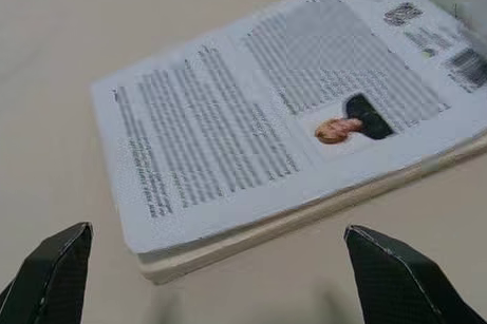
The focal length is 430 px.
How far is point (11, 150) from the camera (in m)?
0.294
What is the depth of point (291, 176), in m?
0.210
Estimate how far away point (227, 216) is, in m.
0.206
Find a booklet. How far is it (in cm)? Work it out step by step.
Position in the image: (291, 115)
Endpoints: (111, 186), (477, 37)
Apparent size = √((477 − 111)² + (186 − 37)²) = 395 px
Physical size ≈ 20.4 cm
Depth = focal length × physical size ÷ apparent size = 430 × 20.4 ÷ 395 = 22.2 cm
